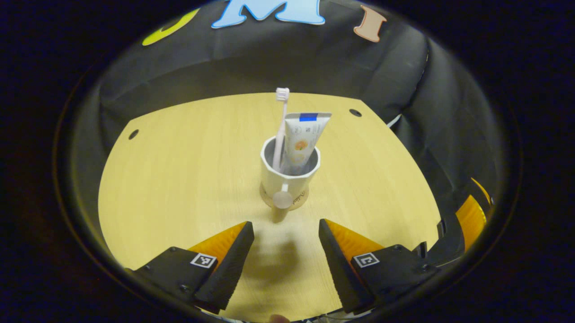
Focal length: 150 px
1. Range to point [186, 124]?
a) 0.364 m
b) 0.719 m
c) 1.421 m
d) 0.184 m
a)
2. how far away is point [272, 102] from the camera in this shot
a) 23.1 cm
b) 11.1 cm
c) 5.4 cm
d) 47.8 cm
d)
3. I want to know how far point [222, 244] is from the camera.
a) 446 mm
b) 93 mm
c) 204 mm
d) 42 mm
b)
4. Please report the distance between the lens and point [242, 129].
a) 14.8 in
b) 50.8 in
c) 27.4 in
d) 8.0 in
a)
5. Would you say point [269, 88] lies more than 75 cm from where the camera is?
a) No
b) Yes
a)
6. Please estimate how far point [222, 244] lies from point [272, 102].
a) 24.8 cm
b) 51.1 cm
b)
